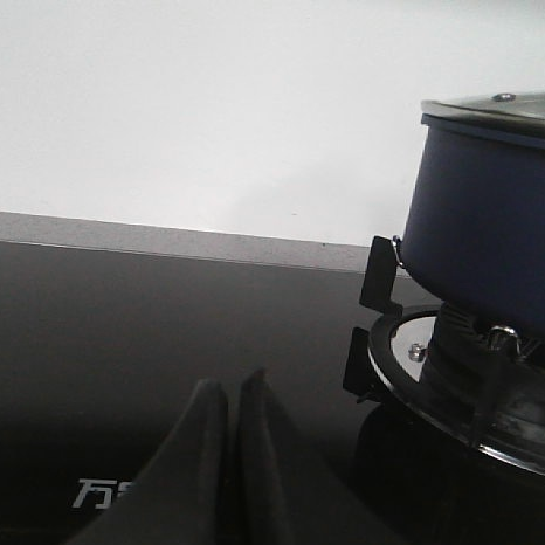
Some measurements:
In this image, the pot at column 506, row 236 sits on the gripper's right.
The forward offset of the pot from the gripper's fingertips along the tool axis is 14.3 cm.
